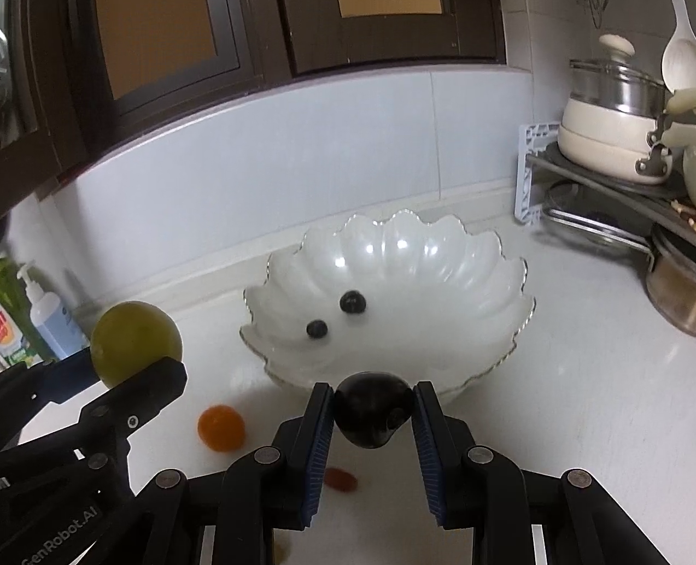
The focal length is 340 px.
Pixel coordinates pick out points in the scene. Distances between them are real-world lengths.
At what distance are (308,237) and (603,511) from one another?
0.401m

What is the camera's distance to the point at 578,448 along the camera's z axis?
205mm

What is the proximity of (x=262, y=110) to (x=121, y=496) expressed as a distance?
0.412 metres

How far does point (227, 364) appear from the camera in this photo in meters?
0.365

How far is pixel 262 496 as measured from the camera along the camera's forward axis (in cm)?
6.1

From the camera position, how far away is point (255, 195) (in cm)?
43.1

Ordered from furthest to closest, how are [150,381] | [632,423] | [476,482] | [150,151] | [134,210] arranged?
[134,210] > [150,151] > [632,423] > [150,381] > [476,482]

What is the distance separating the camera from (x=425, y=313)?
0.361m

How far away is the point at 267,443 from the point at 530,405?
238mm

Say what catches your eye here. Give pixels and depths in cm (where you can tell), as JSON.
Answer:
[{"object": "small red fruit", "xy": [340, 478], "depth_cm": 22.8}, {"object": "bowl", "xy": [422, 264], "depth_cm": 40.6}, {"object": "corner rack", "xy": [658, 199]}, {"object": "small dark round fruit", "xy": [374, 409], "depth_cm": 10.7}, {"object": "orange fruit", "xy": [221, 427], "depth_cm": 26.1}]

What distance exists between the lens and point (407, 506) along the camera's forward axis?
0.208 meters

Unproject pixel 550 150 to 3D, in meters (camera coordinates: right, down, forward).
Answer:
(0.285, -0.195, 0.394)

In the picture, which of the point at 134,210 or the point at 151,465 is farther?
the point at 134,210

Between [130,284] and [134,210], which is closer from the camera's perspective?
[134,210]

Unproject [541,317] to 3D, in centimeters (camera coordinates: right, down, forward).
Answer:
(21.6, 3.8, 33.2)

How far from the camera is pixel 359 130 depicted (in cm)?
41.6

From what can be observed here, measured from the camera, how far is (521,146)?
1.330 ft

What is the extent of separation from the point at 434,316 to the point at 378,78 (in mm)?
309
